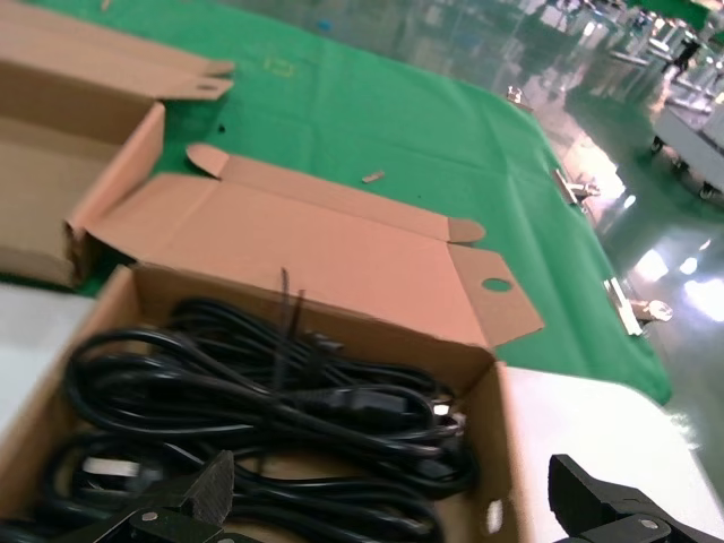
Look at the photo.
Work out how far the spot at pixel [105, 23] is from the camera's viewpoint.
approx. 553mm
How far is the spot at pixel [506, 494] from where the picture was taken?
approx. 250mm
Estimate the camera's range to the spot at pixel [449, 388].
approx. 318mm
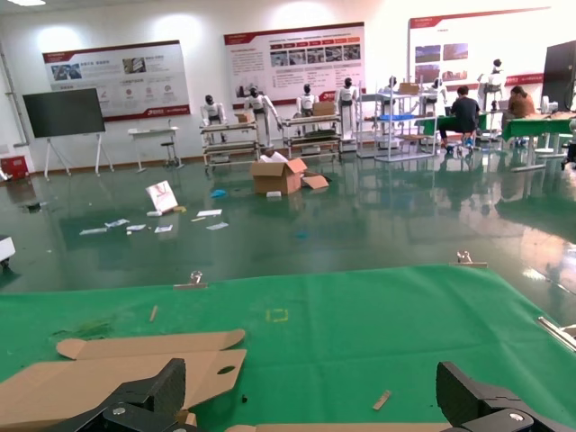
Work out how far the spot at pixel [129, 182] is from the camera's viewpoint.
approx. 5845mm
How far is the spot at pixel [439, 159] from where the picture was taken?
approx. 5967mm
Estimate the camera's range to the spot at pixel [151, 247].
approx. 3240mm
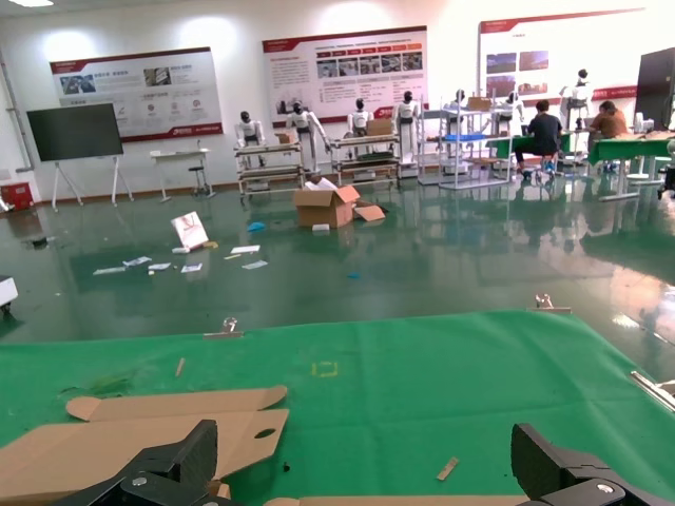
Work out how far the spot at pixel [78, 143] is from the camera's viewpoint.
approx. 6130mm
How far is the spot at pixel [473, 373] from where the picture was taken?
approx. 592mm
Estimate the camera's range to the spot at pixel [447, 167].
approx. 6373mm
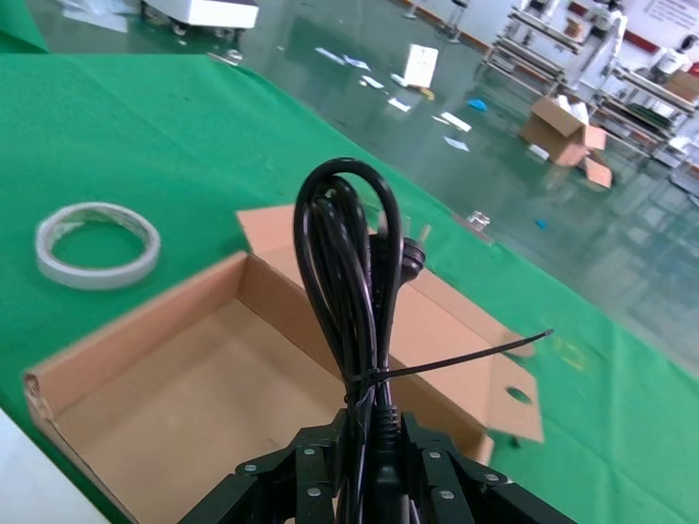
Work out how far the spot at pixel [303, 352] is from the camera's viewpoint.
approx. 369mm
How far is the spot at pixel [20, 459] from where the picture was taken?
approx. 238mm
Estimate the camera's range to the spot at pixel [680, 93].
approx. 5412mm
